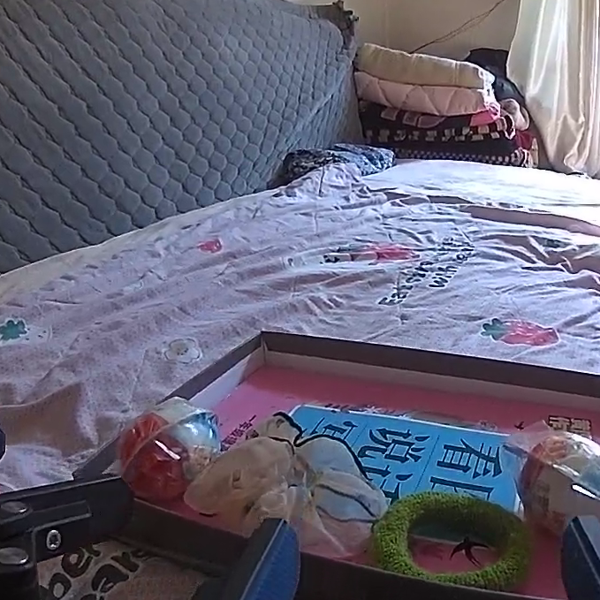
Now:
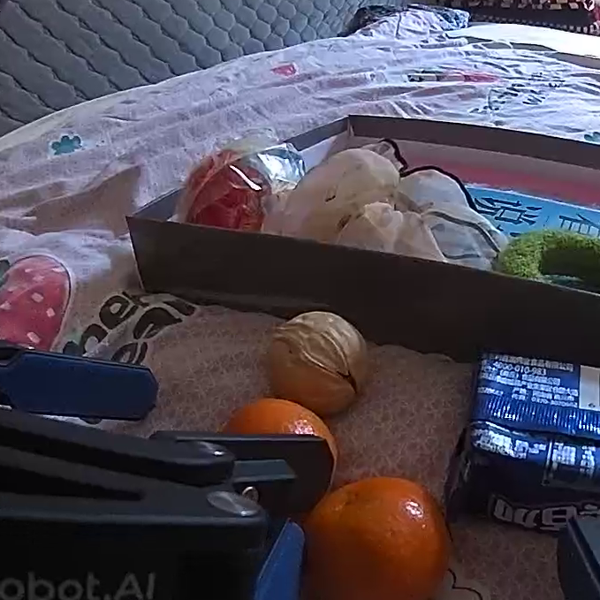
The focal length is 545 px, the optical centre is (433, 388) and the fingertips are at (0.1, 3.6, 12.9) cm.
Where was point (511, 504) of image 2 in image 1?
out of view
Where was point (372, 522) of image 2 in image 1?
out of view
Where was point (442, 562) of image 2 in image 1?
out of view
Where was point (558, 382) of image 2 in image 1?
out of view
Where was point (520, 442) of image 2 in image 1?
out of view
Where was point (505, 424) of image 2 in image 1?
out of view
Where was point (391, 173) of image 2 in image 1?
[283, 457]
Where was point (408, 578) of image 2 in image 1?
out of view
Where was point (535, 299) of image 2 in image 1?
[398, 583]
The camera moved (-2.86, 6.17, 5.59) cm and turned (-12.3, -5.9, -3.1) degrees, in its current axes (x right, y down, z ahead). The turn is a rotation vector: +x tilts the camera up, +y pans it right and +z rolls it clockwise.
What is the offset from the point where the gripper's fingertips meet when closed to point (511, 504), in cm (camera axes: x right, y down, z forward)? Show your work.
Match in image 1: out of view, so can't triangulate
Depth by eye ≈ 13.5 cm
Right of the camera = (x - centre x) * depth / focal length = (511 - 433) * 13.5 / 545 = 1.9 cm
Down from the camera = (y - centre y) * depth / focal length = (504 - 388) * 13.5 / 545 = 2.9 cm
From the fingertips = (right, down, depth) - fingertips = (1.9, 2.9, 13.5) - (0.1, 3.6, 12.9) = (1.8, -0.7, 0.6) cm
Between the fingers? maybe
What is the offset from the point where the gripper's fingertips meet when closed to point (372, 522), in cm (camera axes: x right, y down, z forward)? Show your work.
Match in image 1: out of view, so can't triangulate
Depth by eye ≈ 12.0 cm
Right of the camera = (x - centre x) * depth / focal length = (372 - 433) * 12.0 / 545 = -1.3 cm
Down from the camera = (y - centre y) * depth / focal length = (522 - 388) * 12.0 / 545 = 3.0 cm
From the fingertips = (right, down, depth) - fingertips = (-1.3, 3.0, 12.0) - (0.1, 3.6, 12.9) = (-1.4, -0.6, -0.9) cm
Between the fingers? yes
